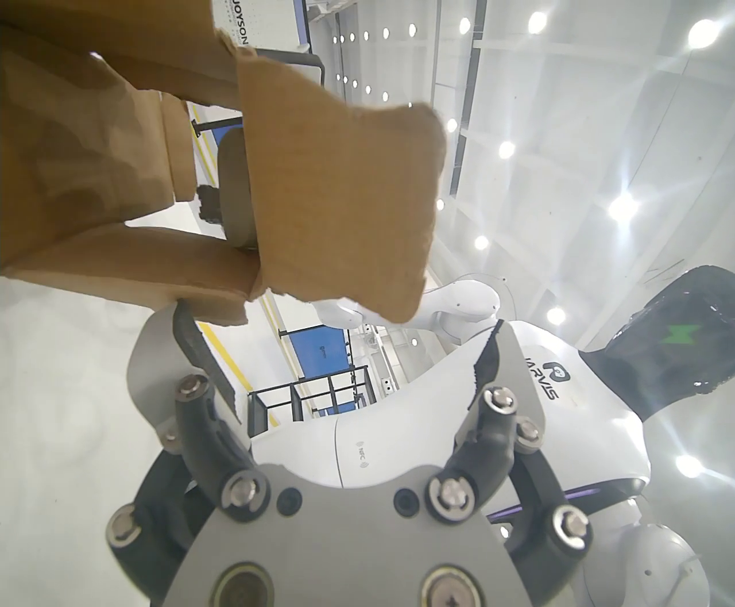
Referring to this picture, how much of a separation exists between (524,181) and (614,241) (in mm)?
1474

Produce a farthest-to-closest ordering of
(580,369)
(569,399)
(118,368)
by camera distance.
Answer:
(580,369) > (569,399) > (118,368)

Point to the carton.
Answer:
(339, 188)

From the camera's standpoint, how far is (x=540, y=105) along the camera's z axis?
3.462 metres

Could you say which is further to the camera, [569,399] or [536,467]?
[569,399]

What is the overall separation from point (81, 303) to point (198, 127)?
283.5 centimetres

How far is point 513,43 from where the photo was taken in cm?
345.4

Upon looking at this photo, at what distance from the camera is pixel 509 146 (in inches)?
157.51

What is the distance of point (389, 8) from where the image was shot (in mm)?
4979

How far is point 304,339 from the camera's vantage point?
3966 mm

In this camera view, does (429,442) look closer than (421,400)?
Yes

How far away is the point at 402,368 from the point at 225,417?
5696mm

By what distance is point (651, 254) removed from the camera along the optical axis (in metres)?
2.933

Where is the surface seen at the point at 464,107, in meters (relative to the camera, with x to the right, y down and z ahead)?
(1.906, -3.372, 4.444)

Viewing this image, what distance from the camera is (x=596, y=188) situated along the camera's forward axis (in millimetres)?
3224

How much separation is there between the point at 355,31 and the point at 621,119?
5.905 metres

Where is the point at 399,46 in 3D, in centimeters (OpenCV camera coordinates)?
(95.7, -518.5, 516.7)

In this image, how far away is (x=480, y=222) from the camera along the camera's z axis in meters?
4.927
